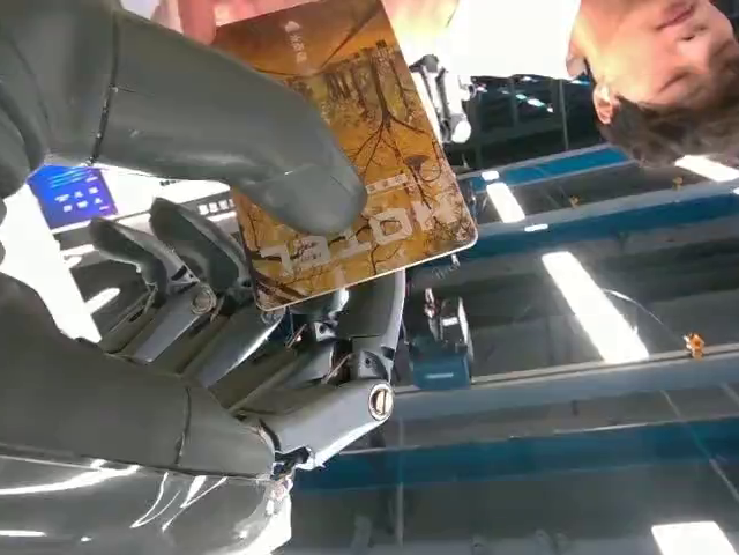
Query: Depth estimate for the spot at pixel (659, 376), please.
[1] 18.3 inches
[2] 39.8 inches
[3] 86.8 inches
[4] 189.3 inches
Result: 3
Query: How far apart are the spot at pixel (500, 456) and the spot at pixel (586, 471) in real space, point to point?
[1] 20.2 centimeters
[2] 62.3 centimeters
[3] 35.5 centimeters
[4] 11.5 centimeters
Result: 3
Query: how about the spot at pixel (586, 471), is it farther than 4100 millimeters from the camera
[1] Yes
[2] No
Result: 2
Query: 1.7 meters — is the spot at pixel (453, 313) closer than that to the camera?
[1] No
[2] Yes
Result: 1
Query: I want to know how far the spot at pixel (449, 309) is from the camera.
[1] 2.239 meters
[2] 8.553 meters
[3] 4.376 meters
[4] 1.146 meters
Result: 1
